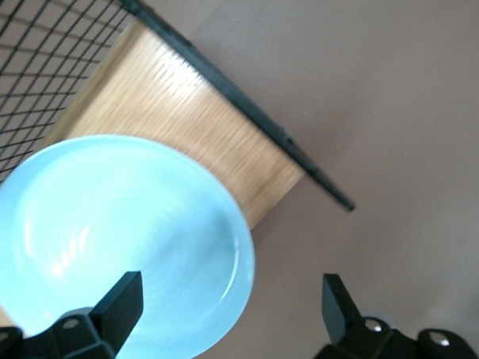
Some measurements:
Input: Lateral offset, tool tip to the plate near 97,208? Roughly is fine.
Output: left 10 cm
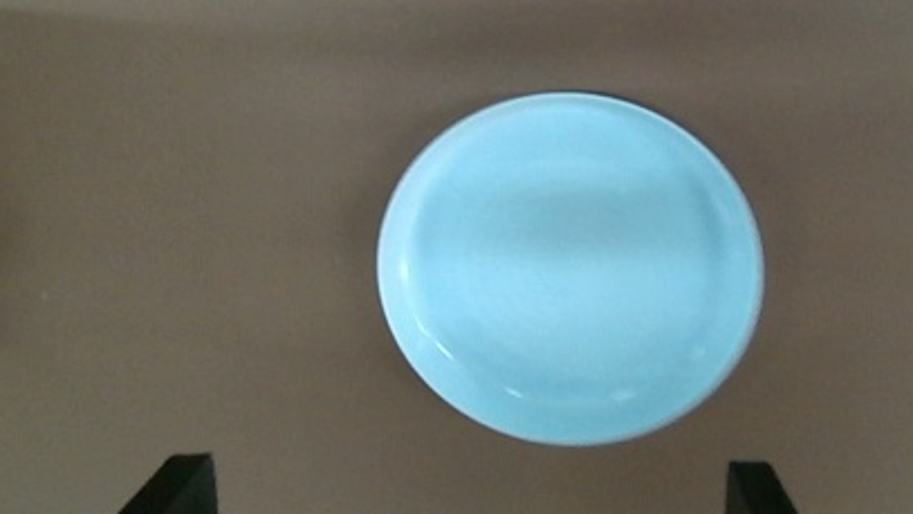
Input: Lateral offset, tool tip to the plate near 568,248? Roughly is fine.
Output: right 3 cm
